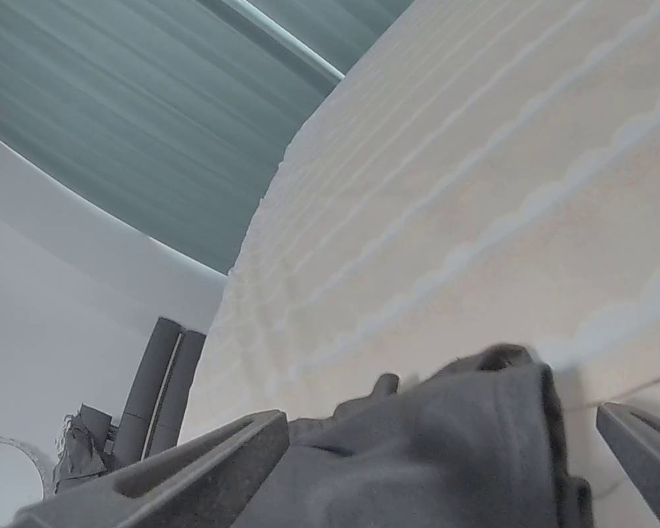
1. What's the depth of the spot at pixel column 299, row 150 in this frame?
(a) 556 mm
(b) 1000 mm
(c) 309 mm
b
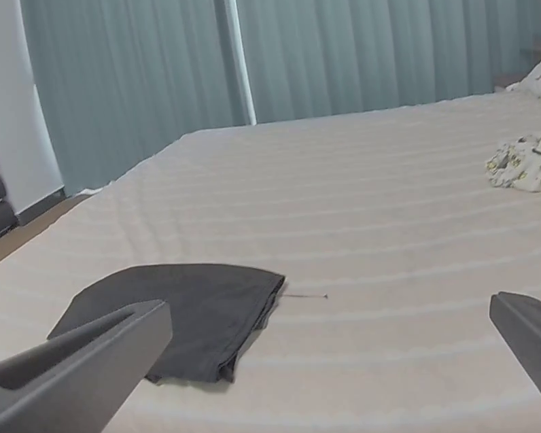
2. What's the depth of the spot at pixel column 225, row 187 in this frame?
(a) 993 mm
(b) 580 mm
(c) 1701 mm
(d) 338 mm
a
